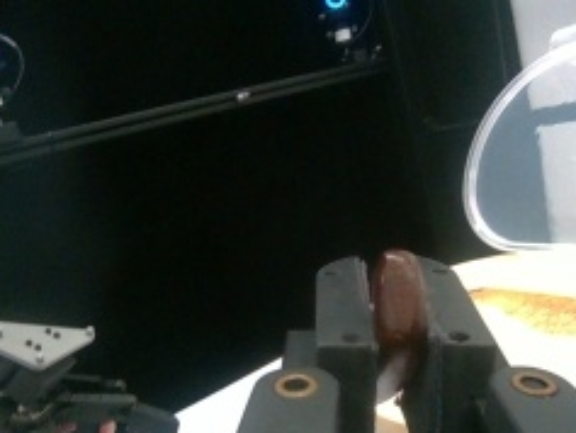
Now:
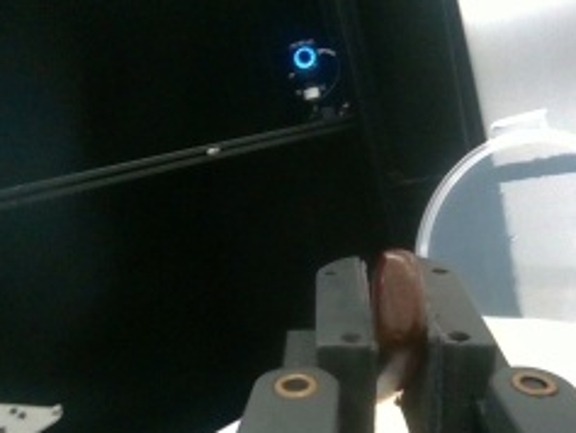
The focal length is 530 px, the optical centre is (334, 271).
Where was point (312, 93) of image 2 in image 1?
[343, 35]
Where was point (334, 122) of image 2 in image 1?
[365, 66]
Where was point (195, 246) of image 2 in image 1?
[226, 194]
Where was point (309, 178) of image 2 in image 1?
[341, 125]
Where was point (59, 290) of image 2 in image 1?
[94, 237]
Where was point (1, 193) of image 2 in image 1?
[33, 139]
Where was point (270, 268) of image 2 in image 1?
[301, 217]
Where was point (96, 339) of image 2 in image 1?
[130, 286]
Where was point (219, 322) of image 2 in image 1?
[251, 271]
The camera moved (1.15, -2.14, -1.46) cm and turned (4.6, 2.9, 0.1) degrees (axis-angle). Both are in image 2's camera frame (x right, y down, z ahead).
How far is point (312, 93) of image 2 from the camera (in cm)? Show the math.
In image 1: (343, 35)
Lens distortion: small
With the camera's turn undone = (343, 35) rotated by (-4.6, -2.9, -0.1) degrees = (316, 84)
Disparity in y = 84 - 93 = -9 px, too small to triangulate
Estimated depth ≈ 150.7 cm
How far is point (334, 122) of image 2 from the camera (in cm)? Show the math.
In image 1: (365, 66)
Lens distortion: small
With the camera's turn undone = (365, 66) rotated by (-4.6, -2.9, -0.1) degrees = (337, 114)
Disparity in y = 114 - 122 = -8 px, too small to triangulate
Estimated depth ≈ 153.5 cm
